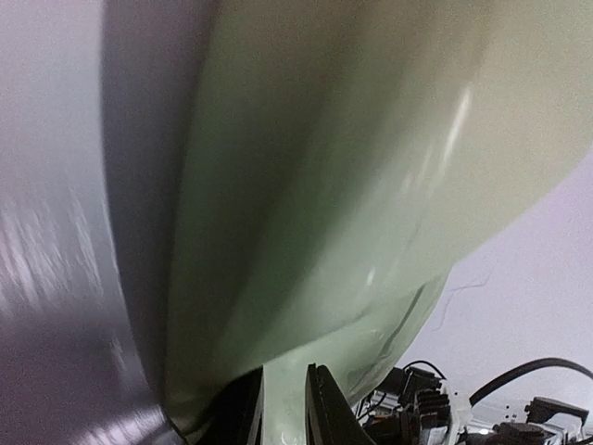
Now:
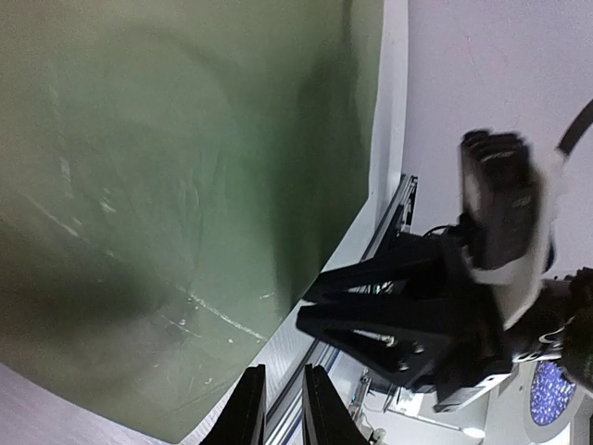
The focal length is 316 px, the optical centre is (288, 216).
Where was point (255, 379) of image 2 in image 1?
on the gripper
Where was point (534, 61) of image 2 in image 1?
[512, 224]
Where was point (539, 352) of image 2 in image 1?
out of view
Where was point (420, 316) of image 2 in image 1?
out of view
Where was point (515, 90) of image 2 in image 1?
[493, 247]
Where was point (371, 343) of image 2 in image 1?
out of view
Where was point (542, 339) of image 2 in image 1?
out of view
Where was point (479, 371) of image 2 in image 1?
out of view
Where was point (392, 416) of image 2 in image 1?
out of view
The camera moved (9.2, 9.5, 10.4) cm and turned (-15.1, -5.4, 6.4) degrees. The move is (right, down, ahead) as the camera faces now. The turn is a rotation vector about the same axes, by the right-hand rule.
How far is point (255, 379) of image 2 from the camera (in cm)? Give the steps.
Match in image 1: it moves with the camera, so can't triangulate
Depth by eye ≈ 8.0 cm
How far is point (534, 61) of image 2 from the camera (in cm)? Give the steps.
Match in image 1: (512, 224)
Lens distortion: too large to triangulate
Depth by eye ≈ 39.8 cm
